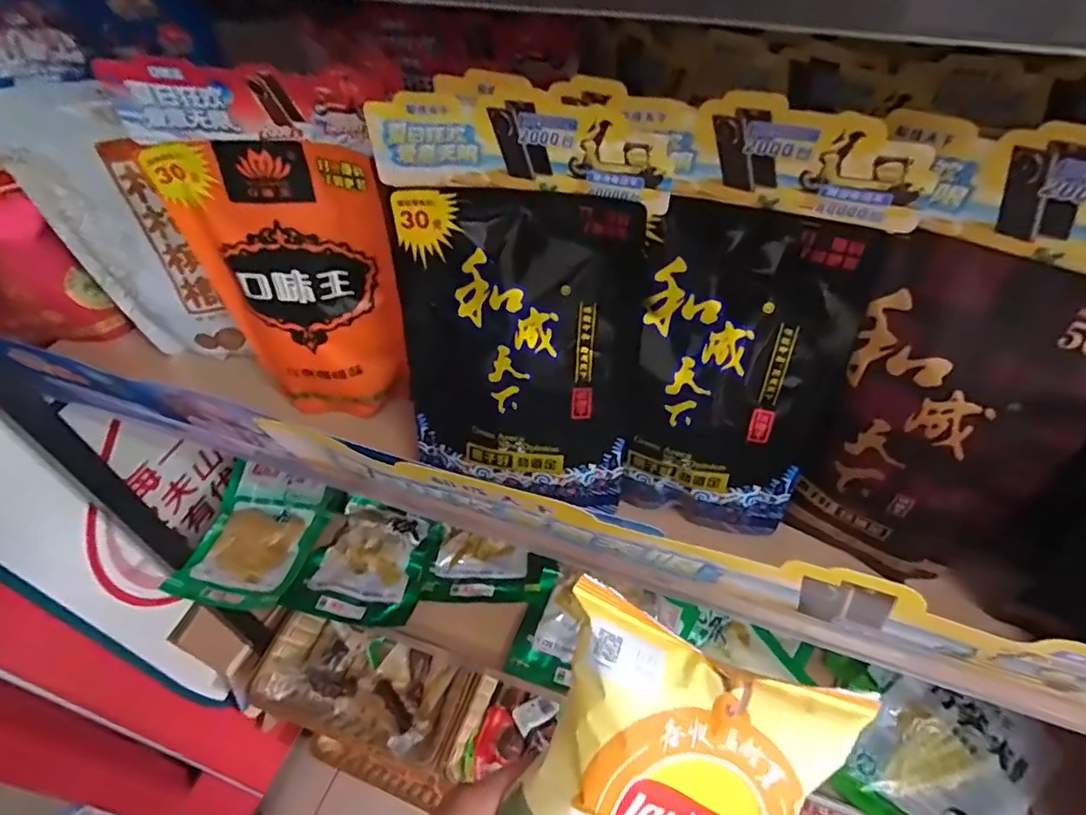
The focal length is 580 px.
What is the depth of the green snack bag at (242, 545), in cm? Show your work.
Opposite edges: (293, 475), (212, 607)
True size ≈ 20.2 cm
Apparent size = √((293 - 212)² + (607 - 475)²) = 155 px
Depth = focal length × true size / apparent size = 580 × 20.2 / 155 = 75.6 cm
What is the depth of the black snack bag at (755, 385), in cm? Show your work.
Opposite edges: (778, 213), (710, 527)
True size ≈ 18.7 cm
Apparent size = √((778 - 710)² + (527 - 213)²) = 321 px
Depth = focal length × true size / apparent size = 580 × 18.7 / 321 = 33.8 cm
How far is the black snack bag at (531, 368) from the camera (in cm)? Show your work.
Opposite edges: (519, 190), (519, 490)
True size ≈ 18.5 cm
Apparent size = 490 - 190 = 300 px
Depth = focal length × true size / apparent size = 580 × 18.5 / 300 = 35.8 cm
